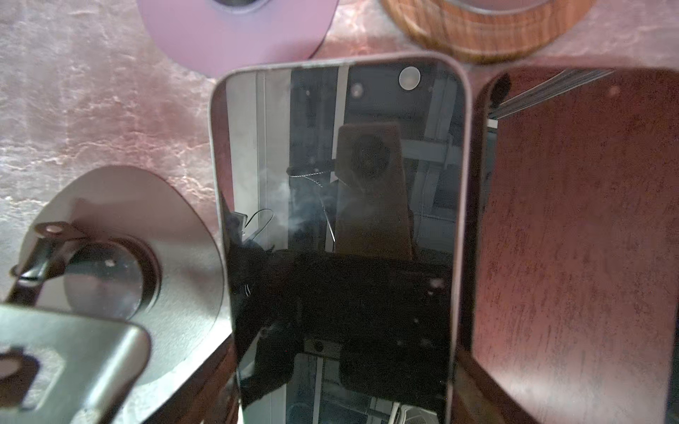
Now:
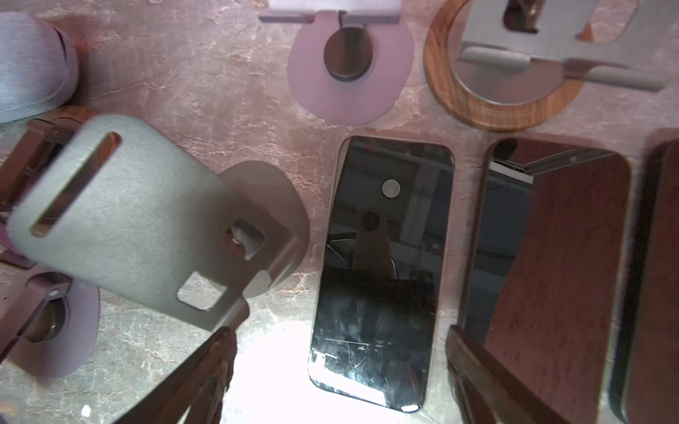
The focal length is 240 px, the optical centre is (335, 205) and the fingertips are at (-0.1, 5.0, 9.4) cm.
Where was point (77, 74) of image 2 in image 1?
out of view
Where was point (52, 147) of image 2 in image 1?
out of view
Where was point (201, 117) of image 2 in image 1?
[4, 103]
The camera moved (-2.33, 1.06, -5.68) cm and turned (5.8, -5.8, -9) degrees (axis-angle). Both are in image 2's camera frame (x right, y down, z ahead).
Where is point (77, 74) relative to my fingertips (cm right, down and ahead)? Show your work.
In image 1: out of view, so can't triangulate
Estimated depth ≈ 18.1 cm
Right of the camera ≈ -19.6 cm
Down from the camera ≈ -9.3 cm
From the fingertips = (right, down, depth) - fingertips = (-19.6, -9.3, 18.1) - (-0.1, 5.0, 9.4) = (-19.5, -14.3, 8.7) cm
Between the fingers? no
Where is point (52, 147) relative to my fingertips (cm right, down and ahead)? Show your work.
In image 1: out of view, so can't triangulate
Estimated depth ≈ 16.5 cm
Right of the camera ≈ -19.6 cm
Down from the camera ≈ -3.8 cm
From the fingertips = (right, down, depth) - fingertips = (-19.6, -3.8, 16.5) - (-0.1, 5.0, 9.4) = (-19.5, -8.8, 7.1) cm
Between the fingers? no
